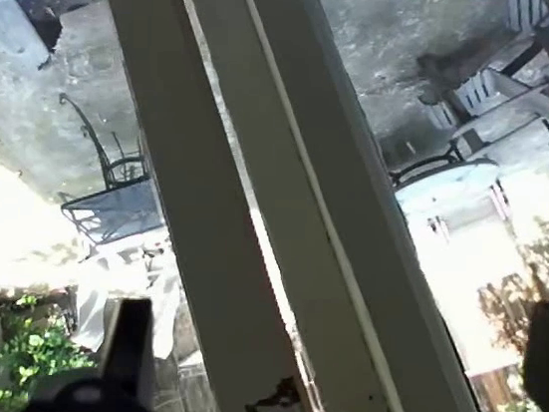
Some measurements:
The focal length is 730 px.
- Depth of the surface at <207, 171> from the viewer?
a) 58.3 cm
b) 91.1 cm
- a
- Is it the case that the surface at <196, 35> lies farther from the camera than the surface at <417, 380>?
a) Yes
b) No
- a
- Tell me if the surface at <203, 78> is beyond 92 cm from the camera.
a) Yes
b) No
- b
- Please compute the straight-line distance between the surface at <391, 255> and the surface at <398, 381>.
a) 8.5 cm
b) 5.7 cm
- a
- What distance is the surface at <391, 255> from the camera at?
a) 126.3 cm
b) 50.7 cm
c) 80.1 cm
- b
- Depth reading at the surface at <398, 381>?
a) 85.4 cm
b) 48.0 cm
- b
